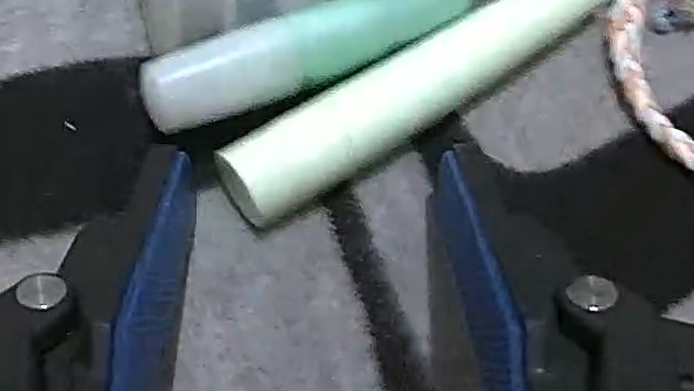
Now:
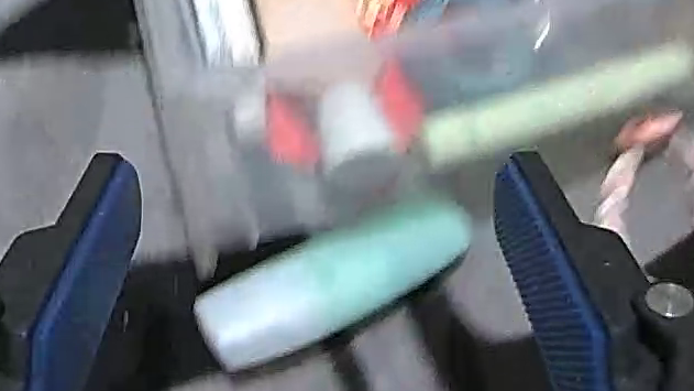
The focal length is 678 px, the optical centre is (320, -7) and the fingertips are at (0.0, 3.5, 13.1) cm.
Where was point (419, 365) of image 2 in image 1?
[425, 203]
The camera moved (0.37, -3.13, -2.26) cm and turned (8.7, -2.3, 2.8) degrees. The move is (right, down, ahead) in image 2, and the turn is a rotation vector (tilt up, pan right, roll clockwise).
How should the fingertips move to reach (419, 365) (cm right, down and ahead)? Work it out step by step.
Same point in image 1: (425, 203)
Lens distortion: too large to triangulate
Estimated depth ≈ 14.7 cm
Right of the camera ≈ 2.4 cm
Down from the camera ≈ 9.1 cm
From the fingertips = (right, down, depth) − fingertips = (2.4, 9.1, 14.7) − (0.0, 3.5, 13.1) = (2.4, 5.6, 1.6) cm
If I closed now, would that point be between the fingertips? no
